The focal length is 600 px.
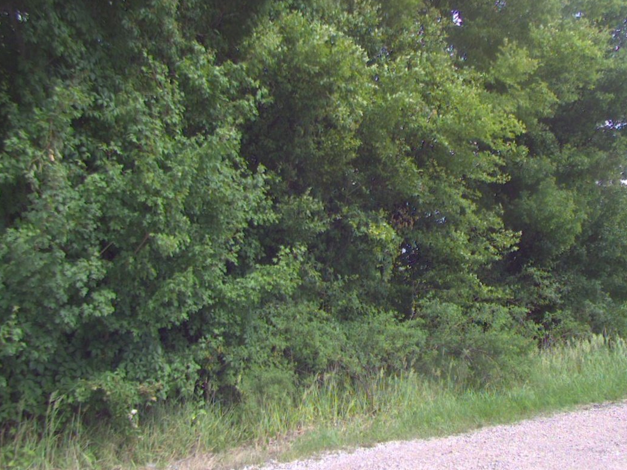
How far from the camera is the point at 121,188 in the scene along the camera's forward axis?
18.4 ft

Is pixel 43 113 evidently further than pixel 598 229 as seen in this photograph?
No

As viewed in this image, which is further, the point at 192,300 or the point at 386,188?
the point at 386,188

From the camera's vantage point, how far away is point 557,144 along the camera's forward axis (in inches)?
503

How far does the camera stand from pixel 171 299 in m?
6.01

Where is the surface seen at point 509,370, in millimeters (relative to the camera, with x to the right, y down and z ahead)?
(2740, 1832, 8321)

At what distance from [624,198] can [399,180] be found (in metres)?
6.05

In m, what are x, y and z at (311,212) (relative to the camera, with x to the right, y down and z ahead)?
(-0.04, -0.30, 8.48)

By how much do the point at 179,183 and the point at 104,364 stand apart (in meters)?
2.17

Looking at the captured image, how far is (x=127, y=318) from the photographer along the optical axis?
6220 mm

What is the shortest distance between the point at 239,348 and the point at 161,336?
1.00 m

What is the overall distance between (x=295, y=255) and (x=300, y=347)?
1.62 meters

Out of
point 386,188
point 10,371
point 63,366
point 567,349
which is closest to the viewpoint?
point 10,371

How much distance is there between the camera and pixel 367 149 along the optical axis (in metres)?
10.4

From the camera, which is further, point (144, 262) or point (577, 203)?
point (577, 203)

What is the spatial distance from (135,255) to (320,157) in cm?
373

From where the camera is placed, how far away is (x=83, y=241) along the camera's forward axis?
596 cm

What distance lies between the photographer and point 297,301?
382 inches

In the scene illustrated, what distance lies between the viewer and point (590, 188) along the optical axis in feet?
41.9

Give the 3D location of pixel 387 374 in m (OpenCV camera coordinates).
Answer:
(1.13, 2.06, 9.04)

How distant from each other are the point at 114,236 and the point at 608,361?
31.5 ft

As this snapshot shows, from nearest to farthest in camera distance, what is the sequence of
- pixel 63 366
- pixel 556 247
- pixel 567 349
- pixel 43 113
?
pixel 43 113 < pixel 63 366 < pixel 567 349 < pixel 556 247

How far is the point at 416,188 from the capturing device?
9.50m
